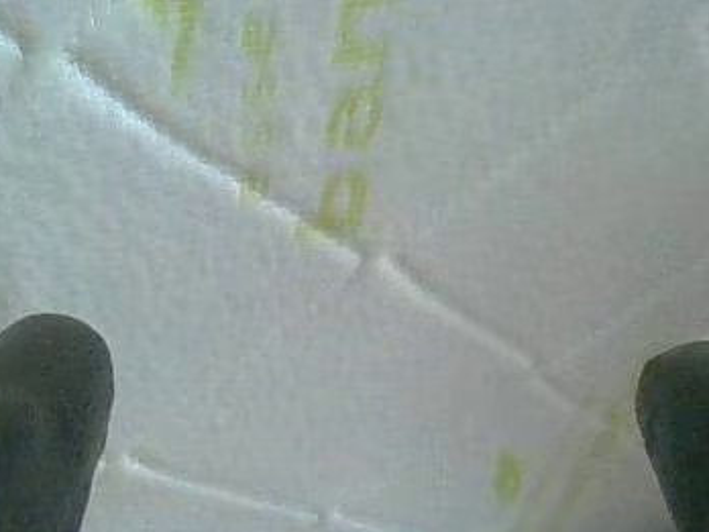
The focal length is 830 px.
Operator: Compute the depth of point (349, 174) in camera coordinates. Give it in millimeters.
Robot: Around 211 mm.
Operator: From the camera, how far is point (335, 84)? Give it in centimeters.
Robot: Around 19.1 cm.
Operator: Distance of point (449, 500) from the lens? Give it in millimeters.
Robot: Around 376 mm.
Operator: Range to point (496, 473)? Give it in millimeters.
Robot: Around 370 mm.
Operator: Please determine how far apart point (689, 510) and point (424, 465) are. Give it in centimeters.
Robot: Around 25.6 cm.
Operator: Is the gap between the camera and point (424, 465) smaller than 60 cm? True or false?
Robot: True.
